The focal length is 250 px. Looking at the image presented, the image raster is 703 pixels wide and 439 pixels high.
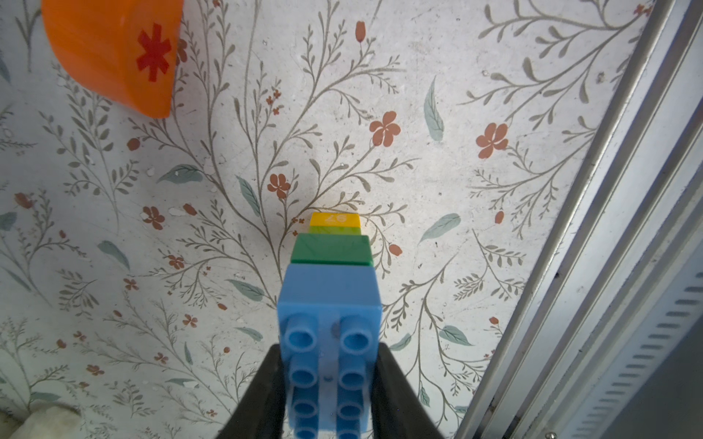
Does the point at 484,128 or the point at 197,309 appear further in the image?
the point at 197,309

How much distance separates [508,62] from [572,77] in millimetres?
34

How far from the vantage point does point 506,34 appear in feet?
0.387

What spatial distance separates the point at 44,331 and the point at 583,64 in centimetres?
43.2

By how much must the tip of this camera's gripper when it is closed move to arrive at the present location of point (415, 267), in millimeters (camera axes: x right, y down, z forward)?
(57, -17, 79)

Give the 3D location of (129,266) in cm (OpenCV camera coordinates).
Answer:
(-15.4, 3.4, 18.5)

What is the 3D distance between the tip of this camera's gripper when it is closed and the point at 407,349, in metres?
0.140

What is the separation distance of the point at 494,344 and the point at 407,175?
0.525 feet

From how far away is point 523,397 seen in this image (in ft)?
0.752

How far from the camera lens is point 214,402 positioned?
0.253 m

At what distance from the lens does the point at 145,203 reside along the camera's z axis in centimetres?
16.3

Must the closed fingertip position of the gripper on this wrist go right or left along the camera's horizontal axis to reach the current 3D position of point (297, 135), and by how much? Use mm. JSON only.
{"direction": "left", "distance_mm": 21}

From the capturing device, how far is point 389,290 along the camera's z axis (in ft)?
0.604

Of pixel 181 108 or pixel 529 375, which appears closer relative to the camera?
pixel 181 108

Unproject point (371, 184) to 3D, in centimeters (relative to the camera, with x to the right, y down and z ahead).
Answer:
(2.3, -1.9, 15.2)

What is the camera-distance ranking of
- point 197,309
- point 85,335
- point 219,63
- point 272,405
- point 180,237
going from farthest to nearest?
1. point 85,335
2. point 197,309
3. point 180,237
4. point 219,63
5. point 272,405

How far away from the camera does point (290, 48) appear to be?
4.91 inches

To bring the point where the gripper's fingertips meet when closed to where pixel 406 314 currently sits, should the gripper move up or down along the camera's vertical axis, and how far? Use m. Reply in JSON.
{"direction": "down", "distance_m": 0.021}

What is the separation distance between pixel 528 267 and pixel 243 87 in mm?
213

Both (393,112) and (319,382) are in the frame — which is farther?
(393,112)

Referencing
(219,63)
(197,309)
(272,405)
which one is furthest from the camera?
(197,309)

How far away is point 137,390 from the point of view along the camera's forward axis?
25.2 cm

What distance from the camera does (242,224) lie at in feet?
0.546

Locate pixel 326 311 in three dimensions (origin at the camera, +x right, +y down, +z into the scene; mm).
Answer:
(-3, 26, 73)

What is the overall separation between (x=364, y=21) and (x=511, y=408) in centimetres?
32.7

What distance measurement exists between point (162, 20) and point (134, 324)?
219 mm

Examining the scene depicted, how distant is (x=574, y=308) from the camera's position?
183 millimetres
